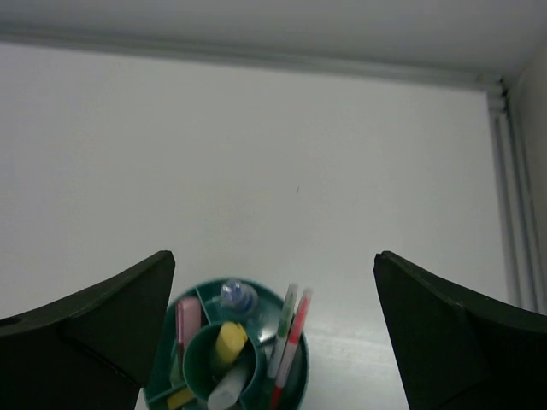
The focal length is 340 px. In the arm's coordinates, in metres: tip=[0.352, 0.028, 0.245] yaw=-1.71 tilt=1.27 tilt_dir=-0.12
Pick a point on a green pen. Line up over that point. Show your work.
Green pen: at (287, 312)
Spot straight below the gripper: (285, 309)
Gap right in the picture ≈ 0.002 m
Gap up in the picture ≈ -0.003 m
Picture right, in the arm's axes = (cos(yaw), sin(yaw)) = (cos(-1.71), sin(-1.71)) = (-0.139, -0.990)
Picture up, in the arm's axes = (-sin(yaw), cos(yaw)) = (0.990, -0.139)
Move = gap right * picture right + gap up * picture up = 0.002 * (-0.139, -0.990) + (-0.003) * (0.990, -0.139) = (-0.003, -0.002) m
Target = tip + move = (0.352, 0.028) + (-0.003, -0.002) = (0.349, 0.026) m
Length of the move = sqrt((-0.003)^2 + (-0.002)^2) = 0.004 m
Lined up to begin with (within 0.02 m)? 0.004 < 0.02, so yes
